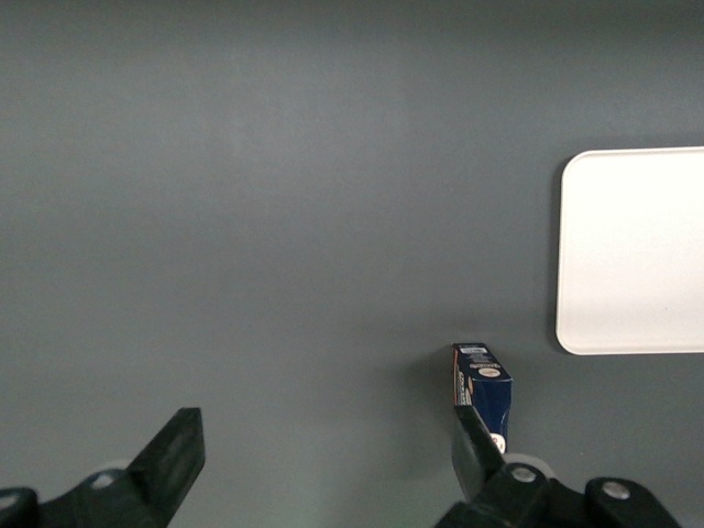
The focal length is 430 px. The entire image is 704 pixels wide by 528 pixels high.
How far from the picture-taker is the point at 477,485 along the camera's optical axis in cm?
11.2

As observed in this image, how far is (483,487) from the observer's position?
99 mm

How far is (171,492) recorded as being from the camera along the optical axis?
0.124m

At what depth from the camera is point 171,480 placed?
124 millimetres

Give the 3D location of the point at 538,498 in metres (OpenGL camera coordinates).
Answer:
(0.041, -0.051, -0.094)

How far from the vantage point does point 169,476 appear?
0.123m

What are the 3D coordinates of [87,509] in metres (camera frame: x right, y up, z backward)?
(-0.058, -0.052, -0.092)

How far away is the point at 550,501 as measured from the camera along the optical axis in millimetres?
97

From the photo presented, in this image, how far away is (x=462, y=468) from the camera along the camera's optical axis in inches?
5.18

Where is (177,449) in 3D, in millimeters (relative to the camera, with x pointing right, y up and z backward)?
(-54, -54, -129)

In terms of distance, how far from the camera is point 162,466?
0.119 meters

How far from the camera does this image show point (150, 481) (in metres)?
0.113
